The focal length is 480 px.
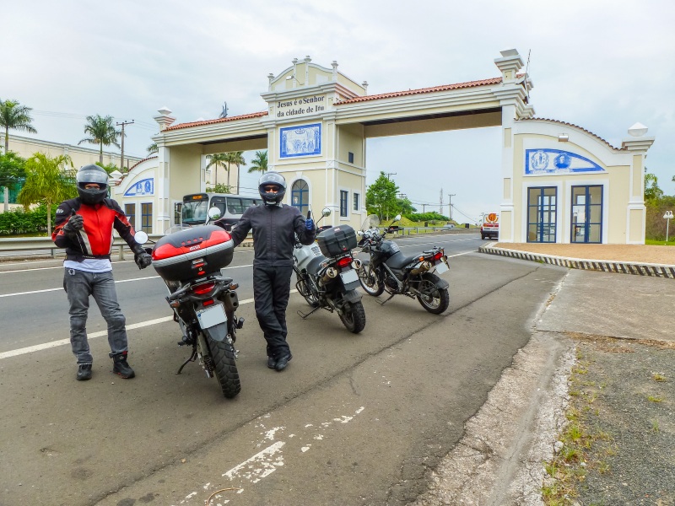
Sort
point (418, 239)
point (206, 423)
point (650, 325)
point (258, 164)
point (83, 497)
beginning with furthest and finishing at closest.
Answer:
1. point (258, 164)
2. point (418, 239)
3. point (650, 325)
4. point (206, 423)
5. point (83, 497)

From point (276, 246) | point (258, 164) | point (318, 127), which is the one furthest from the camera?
point (258, 164)

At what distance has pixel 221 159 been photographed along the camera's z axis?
5831cm

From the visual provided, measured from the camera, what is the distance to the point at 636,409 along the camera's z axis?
3.49m

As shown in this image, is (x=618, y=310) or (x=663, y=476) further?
(x=618, y=310)

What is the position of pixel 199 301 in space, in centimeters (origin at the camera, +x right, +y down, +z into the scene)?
(-105, 37, 362)

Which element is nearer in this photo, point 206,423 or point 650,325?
point 206,423

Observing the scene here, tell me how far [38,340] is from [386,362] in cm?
378

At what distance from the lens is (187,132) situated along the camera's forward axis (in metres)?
30.9

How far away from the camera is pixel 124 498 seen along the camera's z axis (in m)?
2.43

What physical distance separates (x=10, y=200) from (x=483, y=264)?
49.0 metres

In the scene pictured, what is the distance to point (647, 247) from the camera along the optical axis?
60.6ft

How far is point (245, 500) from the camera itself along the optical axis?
7.94ft

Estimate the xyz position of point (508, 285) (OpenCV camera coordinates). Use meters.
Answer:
(3.54, 0.67, 9.88)

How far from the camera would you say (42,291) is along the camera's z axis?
8.33 m

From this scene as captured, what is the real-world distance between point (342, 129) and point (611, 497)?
1012 inches

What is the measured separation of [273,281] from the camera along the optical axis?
14.7 feet

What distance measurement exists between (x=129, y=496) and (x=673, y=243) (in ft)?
116

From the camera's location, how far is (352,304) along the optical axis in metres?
5.56

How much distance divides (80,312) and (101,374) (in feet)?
1.91

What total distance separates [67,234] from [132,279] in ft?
21.1

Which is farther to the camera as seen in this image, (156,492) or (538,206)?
(538,206)

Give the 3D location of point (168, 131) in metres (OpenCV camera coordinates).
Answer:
(-11.23, -8.09, 31.64)
